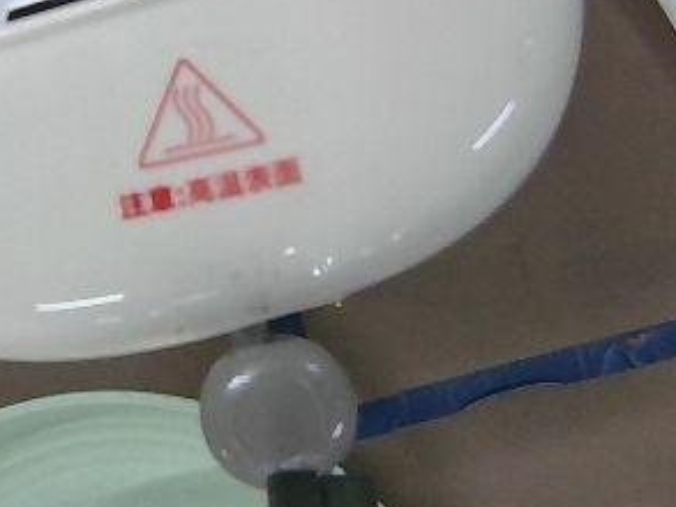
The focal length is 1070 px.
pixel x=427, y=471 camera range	309 mm
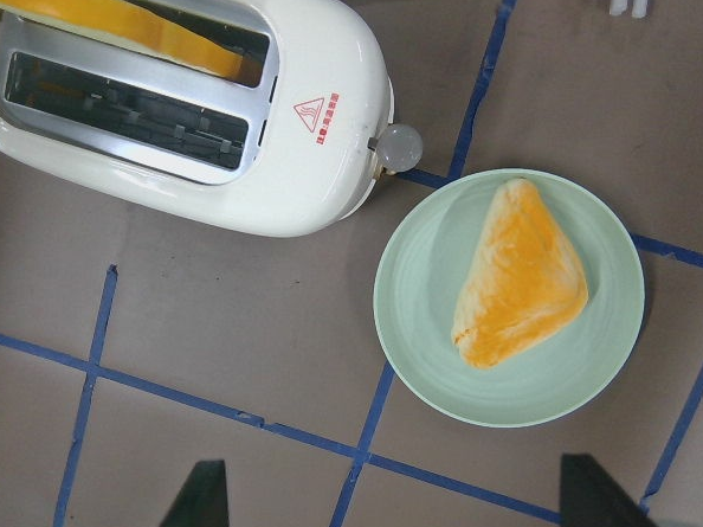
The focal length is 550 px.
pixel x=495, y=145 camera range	411 mm
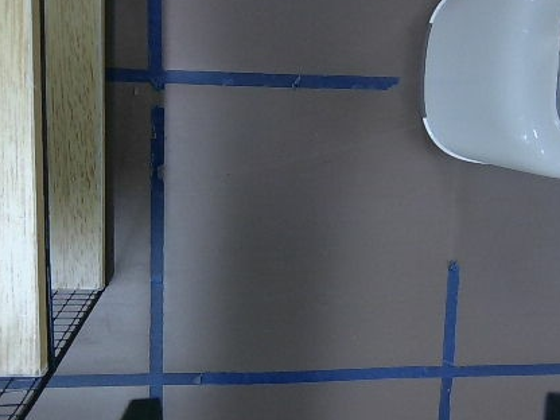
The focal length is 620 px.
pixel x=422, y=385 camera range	525 mm
